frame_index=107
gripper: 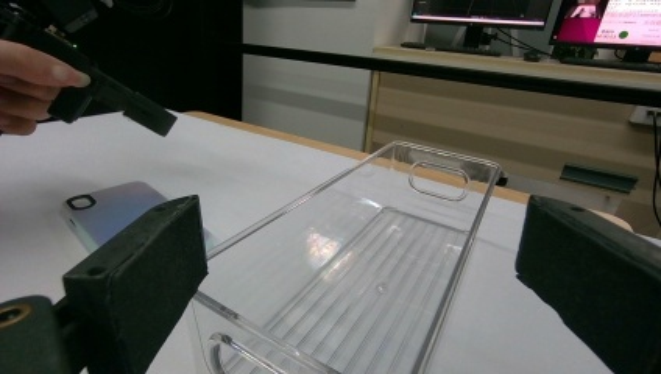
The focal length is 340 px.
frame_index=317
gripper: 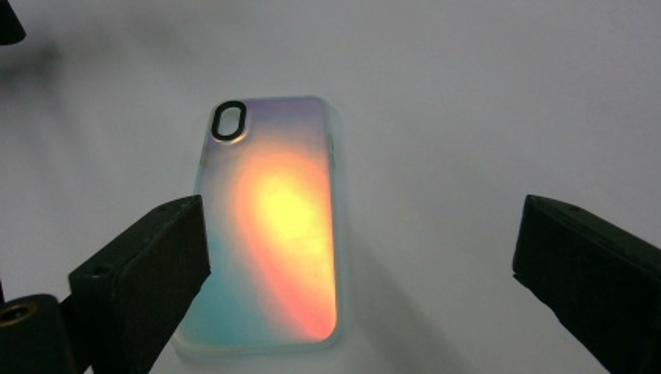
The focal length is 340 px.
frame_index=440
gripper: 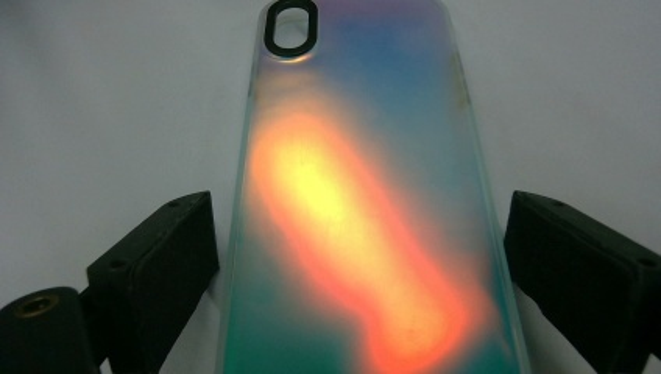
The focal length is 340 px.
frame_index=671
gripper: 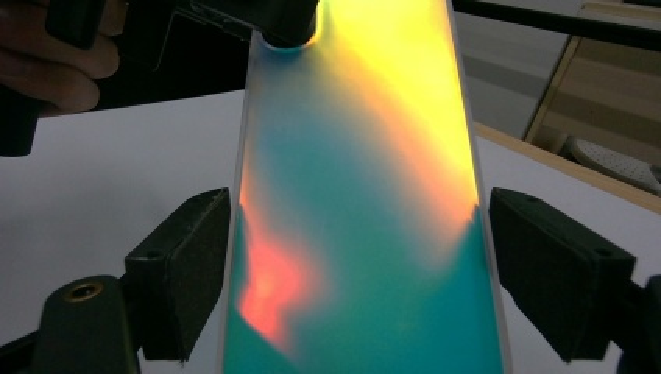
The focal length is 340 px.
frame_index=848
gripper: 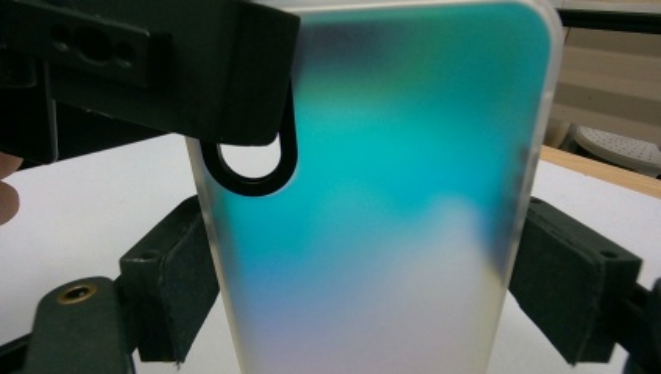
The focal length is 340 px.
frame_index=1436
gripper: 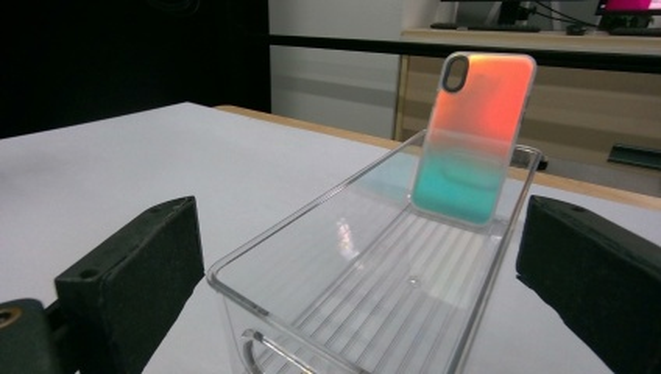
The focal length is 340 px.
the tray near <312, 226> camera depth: 19 cm
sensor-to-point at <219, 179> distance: 38 cm
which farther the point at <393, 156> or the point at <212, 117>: the point at <212, 117>
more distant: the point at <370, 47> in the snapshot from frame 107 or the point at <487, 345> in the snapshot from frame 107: the point at <370, 47> in the snapshot from frame 107
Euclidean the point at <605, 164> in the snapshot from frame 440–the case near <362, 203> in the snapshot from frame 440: 9 cm
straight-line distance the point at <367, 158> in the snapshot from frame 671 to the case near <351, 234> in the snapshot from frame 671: 2 cm
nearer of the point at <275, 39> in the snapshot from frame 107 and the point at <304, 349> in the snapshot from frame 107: the point at <304, 349> in the snapshot from frame 107
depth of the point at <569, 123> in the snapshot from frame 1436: 120 cm
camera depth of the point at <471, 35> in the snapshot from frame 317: 26 cm
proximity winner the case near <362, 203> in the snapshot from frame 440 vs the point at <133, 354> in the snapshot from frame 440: the point at <133, 354> in the snapshot from frame 440
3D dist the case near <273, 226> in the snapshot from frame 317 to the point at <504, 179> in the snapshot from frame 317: 13 cm
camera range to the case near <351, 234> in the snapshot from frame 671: 8 cm
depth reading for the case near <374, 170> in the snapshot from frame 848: 7 cm
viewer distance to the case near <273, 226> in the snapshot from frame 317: 17 cm
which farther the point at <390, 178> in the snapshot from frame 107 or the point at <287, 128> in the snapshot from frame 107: the point at <287, 128> in the snapshot from frame 107
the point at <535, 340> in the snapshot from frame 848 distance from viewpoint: 20 cm
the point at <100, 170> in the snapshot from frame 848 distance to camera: 37 cm
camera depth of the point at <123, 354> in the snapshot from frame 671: 4 cm
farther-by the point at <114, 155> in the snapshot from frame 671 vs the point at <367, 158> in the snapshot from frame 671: 22 cm
